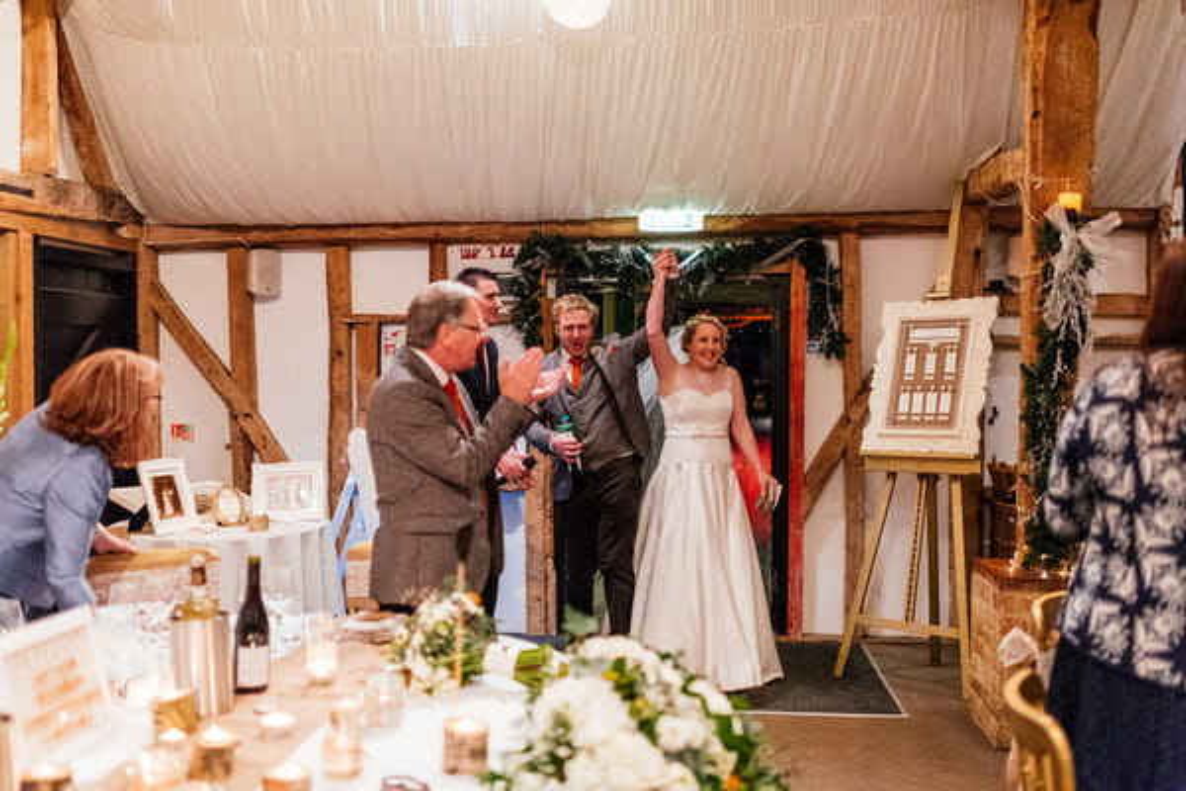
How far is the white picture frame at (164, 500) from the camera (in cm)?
415.2
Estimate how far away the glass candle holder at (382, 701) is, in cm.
172.9
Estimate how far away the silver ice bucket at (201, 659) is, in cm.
175.5
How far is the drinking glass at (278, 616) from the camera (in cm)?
231.1
